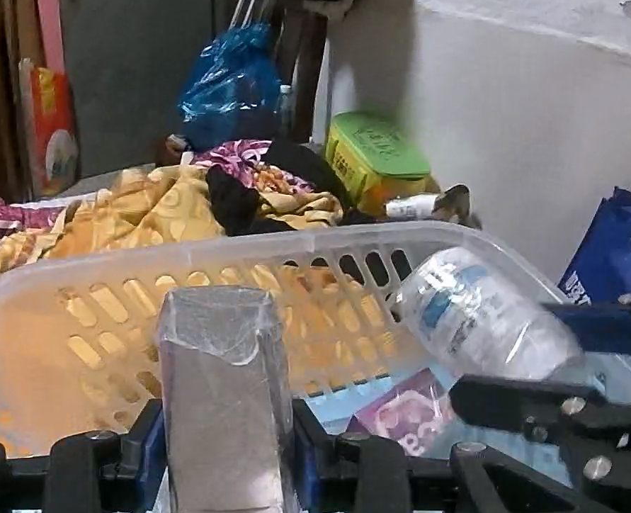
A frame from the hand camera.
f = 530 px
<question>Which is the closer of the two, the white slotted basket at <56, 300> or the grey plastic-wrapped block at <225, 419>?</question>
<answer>The grey plastic-wrapped block.</answer>
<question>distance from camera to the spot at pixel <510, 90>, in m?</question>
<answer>Approximately 0.928m.</answer>
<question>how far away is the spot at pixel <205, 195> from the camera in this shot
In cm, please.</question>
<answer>Approximately 108.8cm.</answer>
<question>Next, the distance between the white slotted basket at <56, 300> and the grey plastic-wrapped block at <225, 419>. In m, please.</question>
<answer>Approximately 0.148m.</answer>
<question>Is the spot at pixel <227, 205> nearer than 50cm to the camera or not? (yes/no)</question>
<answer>No.</answer>
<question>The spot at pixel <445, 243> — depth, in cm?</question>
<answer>Approximately 29.9cm.</answer>
